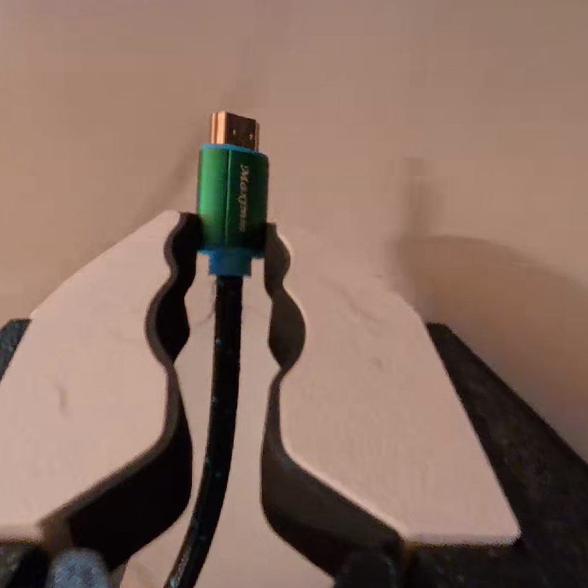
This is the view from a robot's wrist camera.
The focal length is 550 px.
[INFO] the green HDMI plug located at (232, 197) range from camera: 13.4 cm
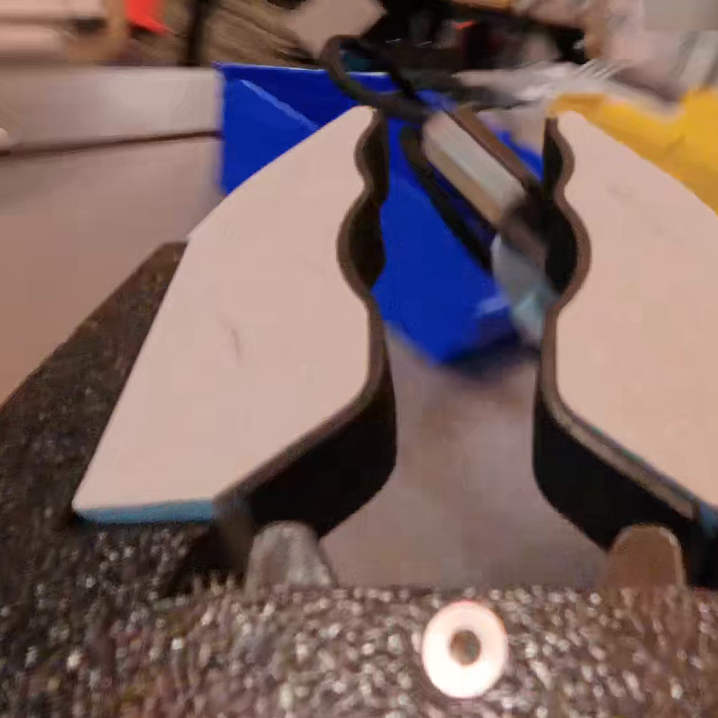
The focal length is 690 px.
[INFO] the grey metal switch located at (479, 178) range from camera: 15.9 cm
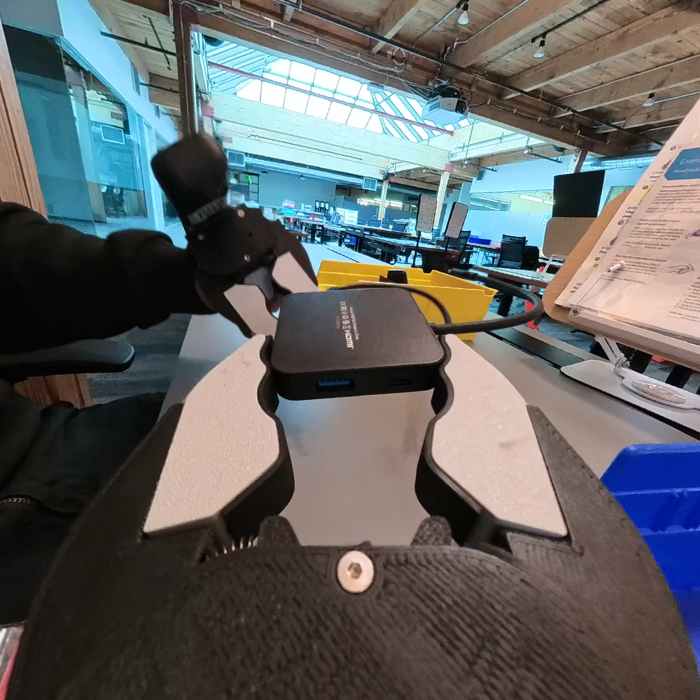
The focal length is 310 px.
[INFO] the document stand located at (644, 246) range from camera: 42.8 cm
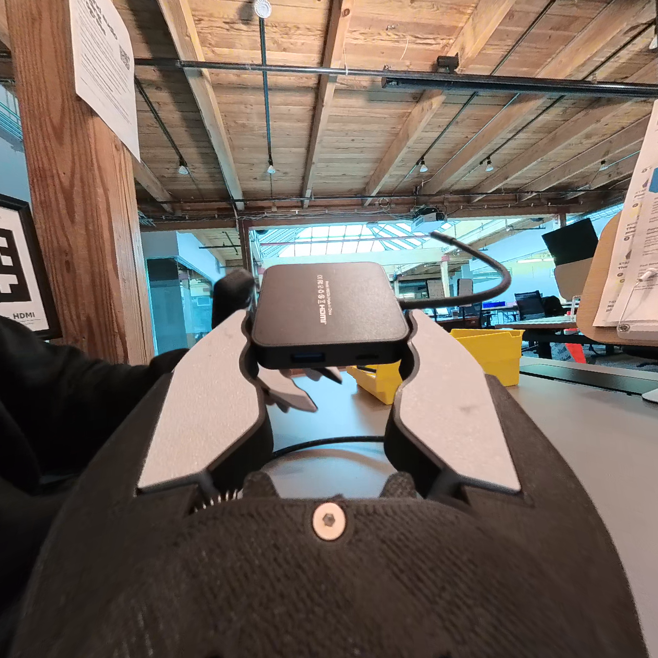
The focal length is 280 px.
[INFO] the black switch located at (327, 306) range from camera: 12.2 cm
